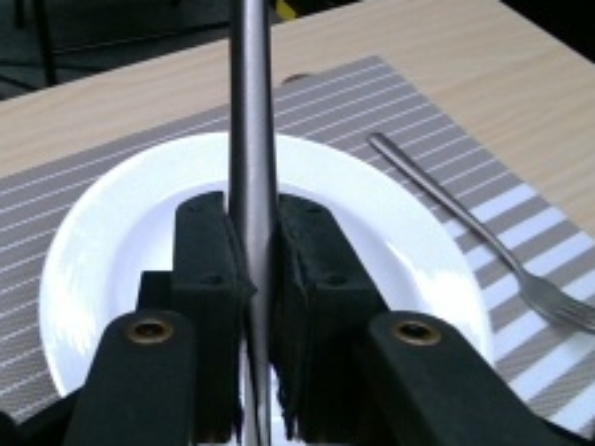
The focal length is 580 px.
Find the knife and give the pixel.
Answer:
[251, 96]

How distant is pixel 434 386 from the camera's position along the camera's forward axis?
65 mm

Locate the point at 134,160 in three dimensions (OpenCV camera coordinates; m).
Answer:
(-0.089, -0.034, 0.303)

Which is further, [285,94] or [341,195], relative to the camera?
[285,94]

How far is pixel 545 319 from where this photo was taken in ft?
1.133

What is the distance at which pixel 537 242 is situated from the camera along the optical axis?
0.381m

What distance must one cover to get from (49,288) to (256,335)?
0.607 feet

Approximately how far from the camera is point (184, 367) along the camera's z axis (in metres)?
0.063

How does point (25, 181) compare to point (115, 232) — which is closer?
point (115, 232)

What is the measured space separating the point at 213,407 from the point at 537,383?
0.916 ft

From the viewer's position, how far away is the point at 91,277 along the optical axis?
0.259 metres

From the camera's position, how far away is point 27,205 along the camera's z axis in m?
0.310

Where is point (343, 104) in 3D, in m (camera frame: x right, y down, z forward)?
(0.032, -0.085, 0.426)

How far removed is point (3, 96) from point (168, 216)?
1.135 m

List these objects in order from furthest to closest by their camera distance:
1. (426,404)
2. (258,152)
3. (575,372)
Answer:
(575,372) → (258,152) → (426,404)

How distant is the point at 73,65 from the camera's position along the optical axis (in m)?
1.301

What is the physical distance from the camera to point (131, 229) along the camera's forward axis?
0.285 metres

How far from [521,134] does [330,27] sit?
0.170 m
